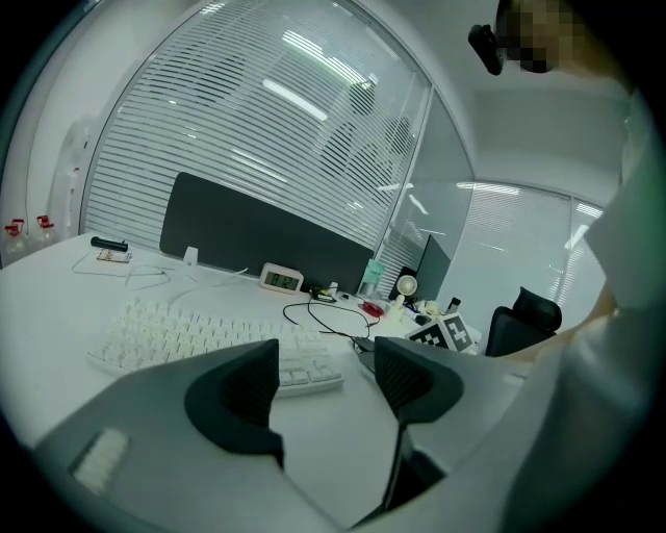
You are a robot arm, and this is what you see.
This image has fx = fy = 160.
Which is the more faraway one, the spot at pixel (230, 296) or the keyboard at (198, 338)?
spot at pixel (230, 296)
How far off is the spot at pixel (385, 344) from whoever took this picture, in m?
0.084
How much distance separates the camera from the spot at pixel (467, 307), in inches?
54.1
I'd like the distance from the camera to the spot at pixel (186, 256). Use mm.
362
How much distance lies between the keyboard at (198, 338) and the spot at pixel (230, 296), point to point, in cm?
19.9
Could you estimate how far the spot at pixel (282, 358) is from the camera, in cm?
21.3
